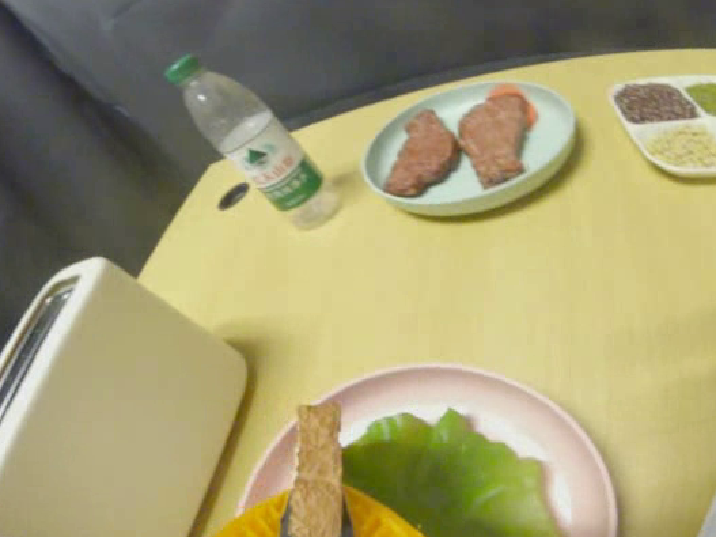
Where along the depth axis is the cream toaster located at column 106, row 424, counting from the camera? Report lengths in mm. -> Roughly 224mm.
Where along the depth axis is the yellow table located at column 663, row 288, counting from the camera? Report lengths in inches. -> It's 9.1in away.
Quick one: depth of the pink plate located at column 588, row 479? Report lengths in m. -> The camera is 0.170m from the pink plate located at column 588, row 479.
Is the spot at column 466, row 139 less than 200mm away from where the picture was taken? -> No.
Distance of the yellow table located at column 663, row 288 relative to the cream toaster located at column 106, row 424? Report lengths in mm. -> Roughly 359mm.
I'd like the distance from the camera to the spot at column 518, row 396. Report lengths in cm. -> The spot at column 518, row 396 sits about 21.6cm away.
